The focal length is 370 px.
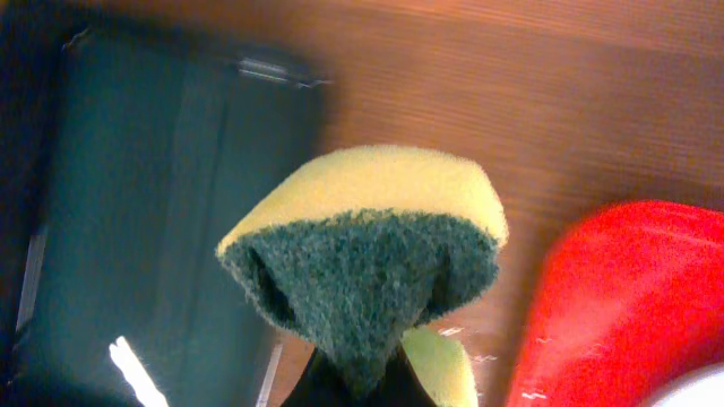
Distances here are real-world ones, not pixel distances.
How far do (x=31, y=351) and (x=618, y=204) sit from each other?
0.39 meters

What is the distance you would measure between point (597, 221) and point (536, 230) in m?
0.03

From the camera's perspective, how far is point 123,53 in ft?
0.74

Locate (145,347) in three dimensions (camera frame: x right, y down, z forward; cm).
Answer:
(-14.5, 9.5, 24.1)

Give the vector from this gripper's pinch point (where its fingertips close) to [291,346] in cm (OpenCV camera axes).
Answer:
(-4.5, 5.6, 13.5)

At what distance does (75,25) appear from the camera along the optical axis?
0.728ft

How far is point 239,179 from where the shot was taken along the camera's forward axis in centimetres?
22.5

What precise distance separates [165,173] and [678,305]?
30.8 centimetres

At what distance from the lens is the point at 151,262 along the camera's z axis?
0.773 feet

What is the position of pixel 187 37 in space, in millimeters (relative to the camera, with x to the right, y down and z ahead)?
(-107, -101, 219)

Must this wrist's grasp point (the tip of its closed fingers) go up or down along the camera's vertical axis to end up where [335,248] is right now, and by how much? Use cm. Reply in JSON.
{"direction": "up", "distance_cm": 2.6}

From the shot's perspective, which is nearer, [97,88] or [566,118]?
[566,118]

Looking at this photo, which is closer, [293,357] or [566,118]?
[566,118]

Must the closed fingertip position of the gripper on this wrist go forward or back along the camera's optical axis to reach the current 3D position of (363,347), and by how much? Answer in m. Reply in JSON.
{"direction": "back", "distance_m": 0.029}

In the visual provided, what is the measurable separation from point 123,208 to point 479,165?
0.22 metres

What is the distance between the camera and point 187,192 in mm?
229

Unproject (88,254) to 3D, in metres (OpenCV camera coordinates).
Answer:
(-0.182, 0.033, 0.241)

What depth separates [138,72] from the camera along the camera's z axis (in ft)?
0.74

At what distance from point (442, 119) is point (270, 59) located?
10.7 centimetres

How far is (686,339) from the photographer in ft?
0.66

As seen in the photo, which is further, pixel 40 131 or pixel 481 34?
pixel 40 131

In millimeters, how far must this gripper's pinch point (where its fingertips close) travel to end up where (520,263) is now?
146

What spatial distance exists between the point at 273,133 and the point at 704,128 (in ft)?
0.78

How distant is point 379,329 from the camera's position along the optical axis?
67 mm

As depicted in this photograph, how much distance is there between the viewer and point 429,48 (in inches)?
8.16
